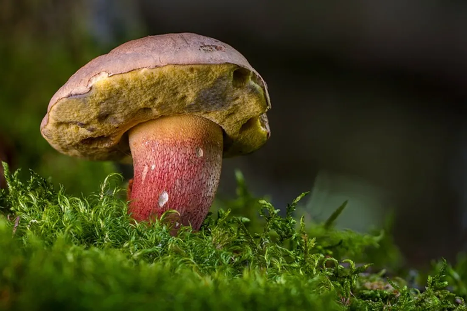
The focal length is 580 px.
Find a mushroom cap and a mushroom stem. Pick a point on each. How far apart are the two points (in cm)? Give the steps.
Mushroom cap: at (156, 96), depth ~ 23.0 cm
Mushroom stem: at (175, 168), depth ~ 24.9 cm
Offset across the image ~ 3.0 cm
Depth offset = 24.9 - 23.0 = 1.9 cm
Distance = sqrt(offset across the image**2 + depth offset**2) = sqrt(3.0**2 + 1.9**2) = 3.6 cm
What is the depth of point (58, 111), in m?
0.23
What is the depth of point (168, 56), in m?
0.21
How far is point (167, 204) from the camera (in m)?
0.24
